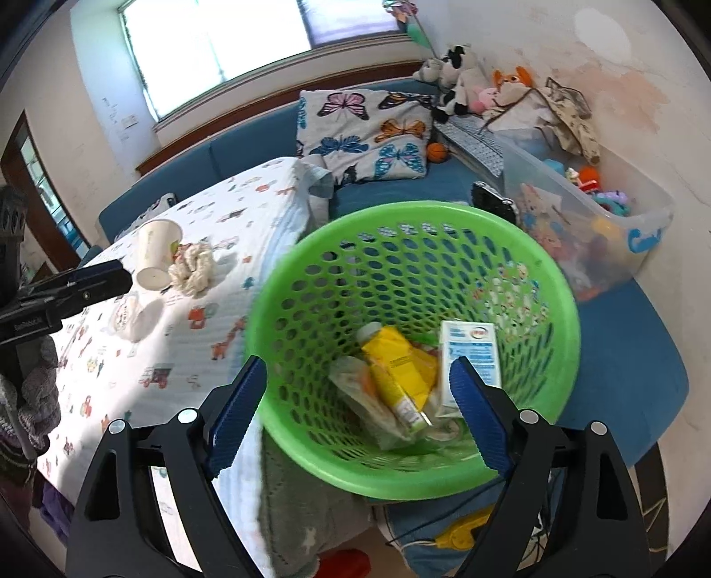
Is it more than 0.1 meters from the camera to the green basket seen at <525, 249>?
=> Yes
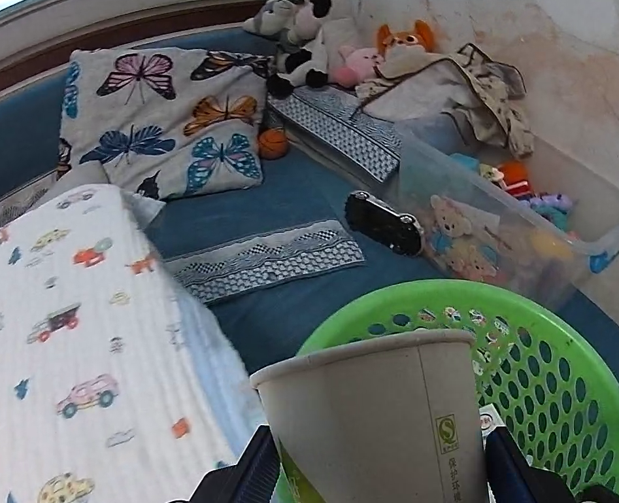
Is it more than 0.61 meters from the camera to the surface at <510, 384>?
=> No
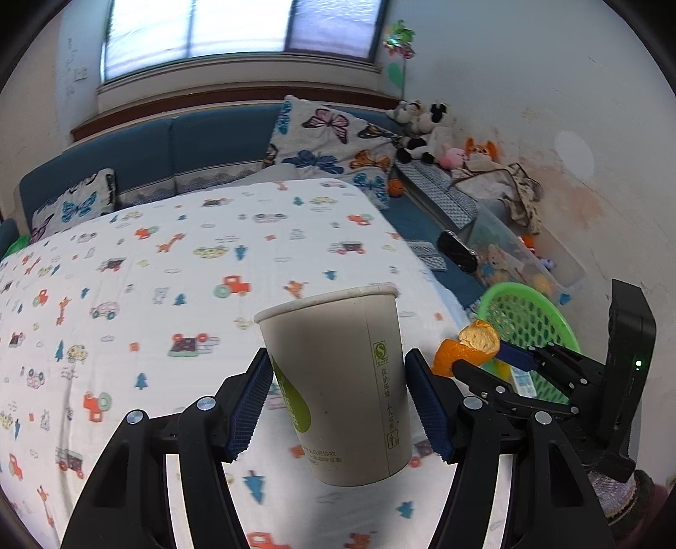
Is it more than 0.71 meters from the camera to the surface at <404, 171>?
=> Yes
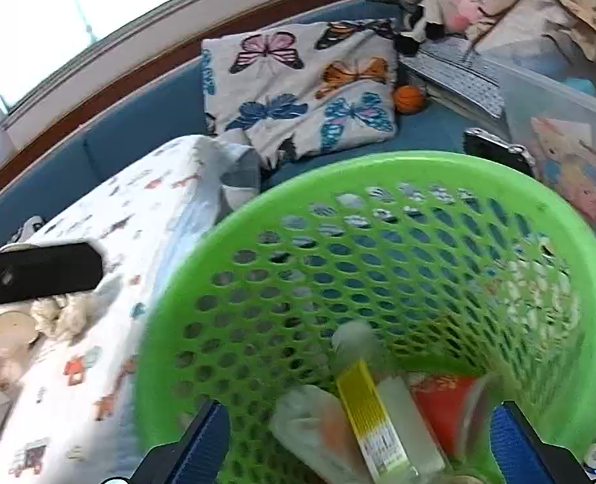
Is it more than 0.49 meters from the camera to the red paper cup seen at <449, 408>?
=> No
